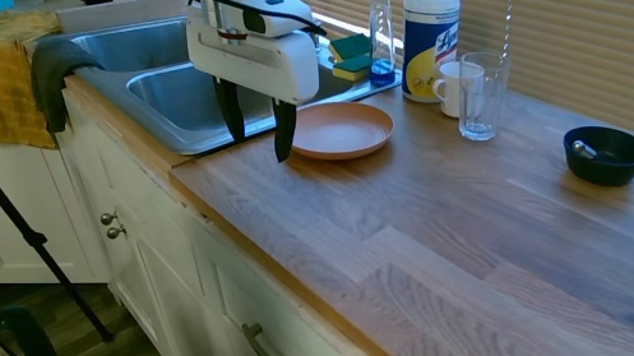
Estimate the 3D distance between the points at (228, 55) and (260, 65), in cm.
5.6
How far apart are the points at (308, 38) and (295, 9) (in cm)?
3.3
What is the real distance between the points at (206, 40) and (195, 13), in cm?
3.3
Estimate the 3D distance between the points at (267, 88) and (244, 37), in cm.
6.2
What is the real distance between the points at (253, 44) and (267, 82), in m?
0.045
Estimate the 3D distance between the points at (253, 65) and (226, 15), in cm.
6.5
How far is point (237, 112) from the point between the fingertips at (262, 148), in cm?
5.8
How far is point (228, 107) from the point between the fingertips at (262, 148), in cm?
6.8
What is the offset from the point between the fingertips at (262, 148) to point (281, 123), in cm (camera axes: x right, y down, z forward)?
4.0, -2.8, -6.7
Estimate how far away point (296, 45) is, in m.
0.550
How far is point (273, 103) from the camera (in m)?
0.612
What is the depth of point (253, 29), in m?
0.542
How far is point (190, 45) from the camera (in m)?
0.648
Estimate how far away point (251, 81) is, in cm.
60.5
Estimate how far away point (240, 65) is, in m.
0.606
